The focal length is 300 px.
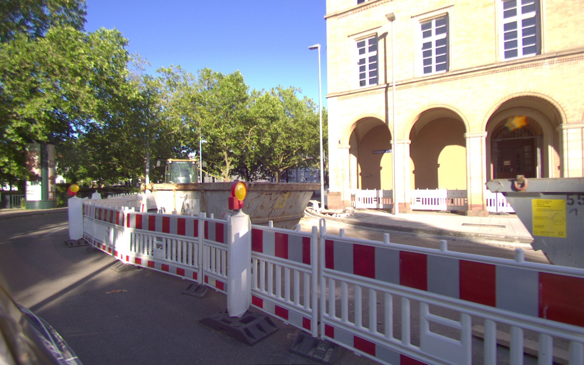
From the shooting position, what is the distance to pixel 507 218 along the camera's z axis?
11.7 m

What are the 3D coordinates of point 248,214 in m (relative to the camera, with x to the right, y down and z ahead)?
(-0.65, 0.54, 5.04)

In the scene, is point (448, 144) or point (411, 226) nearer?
point (411, 226)

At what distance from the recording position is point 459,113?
1282cm

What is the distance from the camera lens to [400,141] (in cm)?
1409

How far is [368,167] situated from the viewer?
18220mm

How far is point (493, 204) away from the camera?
1297cm

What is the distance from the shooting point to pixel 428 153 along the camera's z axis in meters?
16.4

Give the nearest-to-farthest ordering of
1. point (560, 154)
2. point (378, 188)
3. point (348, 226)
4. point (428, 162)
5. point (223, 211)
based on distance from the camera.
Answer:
point (223, 211), point (348, 226), point (560, 154), point (428, 162), point (378, 188)

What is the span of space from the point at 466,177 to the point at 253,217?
14.2 m

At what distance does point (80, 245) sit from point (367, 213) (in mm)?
11674

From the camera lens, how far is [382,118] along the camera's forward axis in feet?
47.9

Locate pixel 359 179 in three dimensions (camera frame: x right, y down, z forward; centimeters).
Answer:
(436, -11, 1852)

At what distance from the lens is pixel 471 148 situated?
15.3m

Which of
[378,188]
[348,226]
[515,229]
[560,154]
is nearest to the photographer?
[515,229]

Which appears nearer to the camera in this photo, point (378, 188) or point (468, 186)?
point (468, 186)

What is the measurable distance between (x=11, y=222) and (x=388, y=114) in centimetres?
1742

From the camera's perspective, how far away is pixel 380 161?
17.8 m

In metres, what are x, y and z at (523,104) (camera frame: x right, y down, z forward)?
(10.83, -3.45, 13.94)

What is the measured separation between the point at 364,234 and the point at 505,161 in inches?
529

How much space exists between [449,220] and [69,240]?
12604 mm

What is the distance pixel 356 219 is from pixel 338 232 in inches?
92.9
